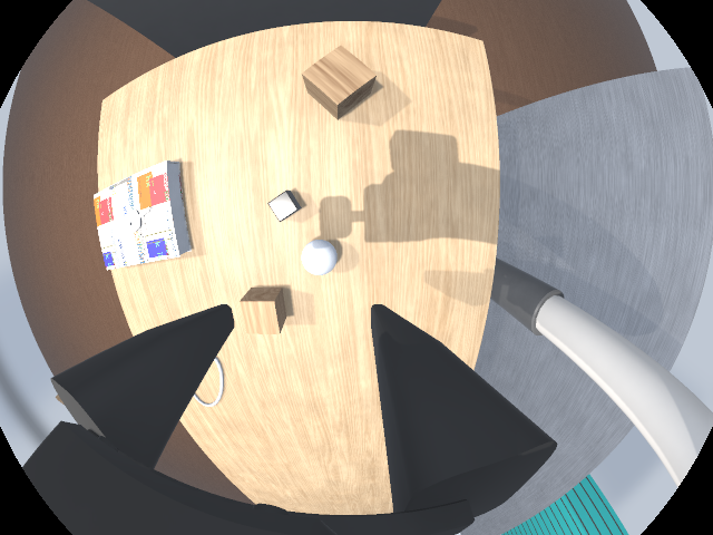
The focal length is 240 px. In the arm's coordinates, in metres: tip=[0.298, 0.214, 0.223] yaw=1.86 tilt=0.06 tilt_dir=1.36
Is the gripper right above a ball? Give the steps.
Ball: at (319, 258)
Where the gripper would land: (318, 252)
Offset right in the picture: about 0.000 m
Offset up in the picture: about -0.005 m
Picture right, in the arm's axes = (cos(yaw), sin(yaw)) = (cos(1.86), sin(1.86)) = (-0.285, 0.958)
Picture up, in the arm's axes = (-sin(yaw), cos(yaw)) = (-0.958, -0.285)
Move = offset right * picture right + offset up * picture up = 0.000 * (-0.285, 0.958) + (-0.005) * (-0.958, -0.285) = (0.005, 0.001) m
Goal = tip + move = (0.298, 0.214) + (0.005, 0.001) = (0.303, 0.215) m
Distance to move = sqrt(0.005^2 + 0.001^2) = 0.005 m
Lined up (within 0.02 m)? 0.005 < 0.02, so yes
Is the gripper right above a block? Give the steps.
Block: at (284, 205)
Where the gripper would land: (318, 252)
Offset right in the picture: about -0.035 m
Offset up in the picture: about 0.050 m
Picture right, in the arm's axes = (cos(yaw), sin(yaw)) = (cos(1.86), sin(1.86)) = (-0.285, 0.958)
Picture up, in the arm's axes = (-sin(yaw), cos(yaw)) = (-0.958, -0.285)
Move = offset right * picture right + offset up * picture up = -0.035 * (-0.285, 0.958) + 0.050 * (-0.958, -0.285) = (-0.038, -0.048) m
Goal = tip + move = (0.298, 0.214) + (-0.038, -0.048) = (0.260, 0.166) m
Distance to move = sqrt((-0.038)^2 + (-0.048)^2) = 0.061 m
Lined up (within 0.02 m)? 0.061 >= 0.02, so no
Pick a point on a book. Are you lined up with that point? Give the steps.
Book: at (156, 225)
Where the gripper would land: (318, 252)
Offset right in the picture: about -0.210 m
Offset up in the picture: about 0.045 m
Picture right, in the arm's axes = (cos(yaw), sin(yaw)) = (cos(1.86), sin(1.86)) = (-0.285, 0.958)
Picture up, in the arm's axes = (-sin(yaw), cos(yaw)) = (-0.958, -0.285)
Move = offset right * picture right + offset up * picture up = -0.210 * (-0.285, 0.958) + 0.045 * (-0.958, -0.285) = (0.017, -0.214) m
Goal = tip + move = (0.298, 0.214) + (0.017, -0.214) = (0.315, 0.000) m
Distance to move = sqrt(0.017^2 + (-0.214)^2) = 0.215 m
Lined up (within 0.02 m)? 0.215 >= 0.02, so no
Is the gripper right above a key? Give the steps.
Key: at (136, 219)
Where the gripper would land: (318, 252)
Offset right in the picture: about -0.246 m
Offset up in the picture: about 0.057 m
Picture right, in the arm's axes = (cos(yaw), sin(yaw)) = (cos(1.86), sin(1.86)) = (-0.285, 0.958)
Picture up, in the arm's axes = (-sin(yaw), cos(yaw)) = (-0.958, -0.285)
Move = offset right * picture right + offset up * picture up = -0.246 * (-0.285, 0.958) + 0.057 * (-0.958, -0.285) = (0.016, -0.252) m
Goal = tip + move = (0.298, 0.214) + (0.016, -0.252) = (0.314, -0.038) m
Distance to move = sqrt(0.016^2 + (-0.252)^2) = 0.253 m
Lined up (within 0.02 m)? 0.253 >= 0.02, so no
